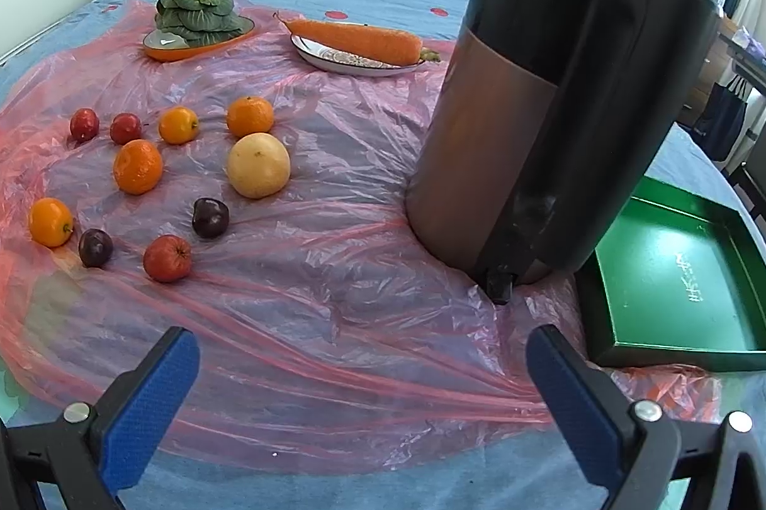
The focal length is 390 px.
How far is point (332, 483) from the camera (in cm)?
16.1
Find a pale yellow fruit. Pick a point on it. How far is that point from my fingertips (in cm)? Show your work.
Where the fingertips would meet: at (366, 322), depth ≈ 12.9 cm
Pale yellow fruit: at (257, 161), depth ≈ 28.4 cm
Ahead = object depth − fingertip depth = 28.4 − 12.9 = 15.5 cm
Right of the fingertips ≈ -8.1 cm
Down from the fingertips ≈ -7.8 cm
Total distance = √(ahead² + right² + down²) = √(15.5² + (-8.1)² + (-7.8)²) = 19.1 cm
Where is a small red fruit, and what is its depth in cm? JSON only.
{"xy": [170, 255], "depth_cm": 22.9}
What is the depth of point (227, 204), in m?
0.29
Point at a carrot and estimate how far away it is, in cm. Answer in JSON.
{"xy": [397, 47], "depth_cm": 46.7}
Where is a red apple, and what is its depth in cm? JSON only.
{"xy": [128, 127], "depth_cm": 31.9}
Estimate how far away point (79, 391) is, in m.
0.17
